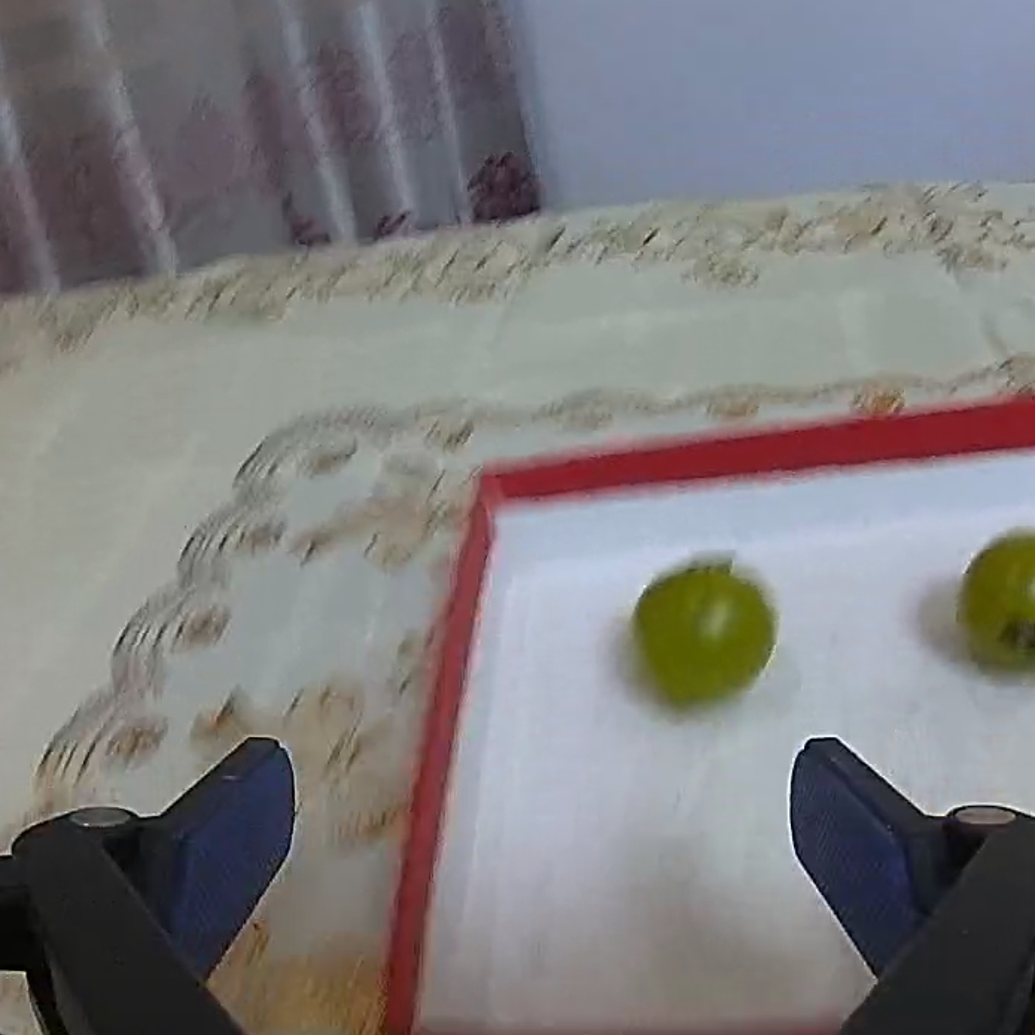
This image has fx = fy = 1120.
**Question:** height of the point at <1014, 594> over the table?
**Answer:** about 3.0 centimetres

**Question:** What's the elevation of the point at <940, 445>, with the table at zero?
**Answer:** about 2.5 centimetres

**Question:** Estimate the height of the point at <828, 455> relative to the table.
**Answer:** about 2.6 centimetres

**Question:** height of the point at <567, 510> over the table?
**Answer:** about 1.9 centimetres

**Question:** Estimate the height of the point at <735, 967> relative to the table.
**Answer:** about 0.0 centimetres

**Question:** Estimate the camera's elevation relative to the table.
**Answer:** about 19.1 centimetres

